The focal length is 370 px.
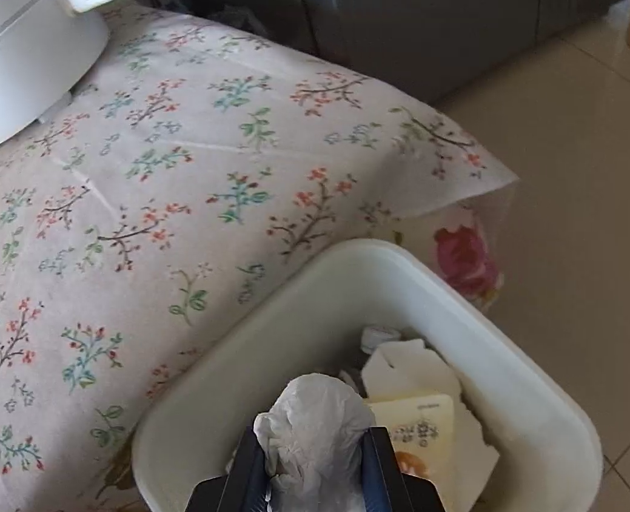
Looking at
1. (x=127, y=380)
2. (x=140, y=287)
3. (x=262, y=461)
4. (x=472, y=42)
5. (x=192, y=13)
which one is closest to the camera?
(x=262, y=461)

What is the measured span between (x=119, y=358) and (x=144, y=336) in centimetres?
1.9

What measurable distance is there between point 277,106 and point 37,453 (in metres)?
0.271

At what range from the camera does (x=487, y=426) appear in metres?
0.308

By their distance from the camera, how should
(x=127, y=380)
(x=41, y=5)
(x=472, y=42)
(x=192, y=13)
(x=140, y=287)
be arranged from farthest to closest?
1. (x=192, y=13)
2. (x=472, y=42)
3. (x=41, y=5)
4. (x=140, y=287)
5. (x=127, y=380)

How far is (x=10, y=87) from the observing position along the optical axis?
1.070 feet

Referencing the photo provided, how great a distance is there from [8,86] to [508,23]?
0.700m

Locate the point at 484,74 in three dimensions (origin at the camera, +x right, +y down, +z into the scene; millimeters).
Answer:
(298, -334, 696)

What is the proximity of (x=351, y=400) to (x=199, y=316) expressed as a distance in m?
0.126

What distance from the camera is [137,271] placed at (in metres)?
0.244

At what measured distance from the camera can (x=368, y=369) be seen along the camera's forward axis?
1.052 feet

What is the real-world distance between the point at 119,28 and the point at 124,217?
338 millimetres

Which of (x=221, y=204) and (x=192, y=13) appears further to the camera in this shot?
(x=192, y=13)

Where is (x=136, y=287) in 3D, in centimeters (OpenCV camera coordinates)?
(-10.3, 1.6, 23.8)

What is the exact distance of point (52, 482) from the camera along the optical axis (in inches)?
7.57

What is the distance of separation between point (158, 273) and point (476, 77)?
0.675m

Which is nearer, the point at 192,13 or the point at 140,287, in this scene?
the point at 140,287

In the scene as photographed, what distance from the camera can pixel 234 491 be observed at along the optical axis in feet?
0.274

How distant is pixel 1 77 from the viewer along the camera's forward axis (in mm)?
312

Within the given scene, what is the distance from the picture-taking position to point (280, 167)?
0.849 ft

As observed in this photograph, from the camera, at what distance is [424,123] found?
0.263 meters

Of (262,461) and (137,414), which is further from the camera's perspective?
(137,414)

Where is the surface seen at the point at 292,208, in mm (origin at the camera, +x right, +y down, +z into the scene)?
(-12, -26, 239)
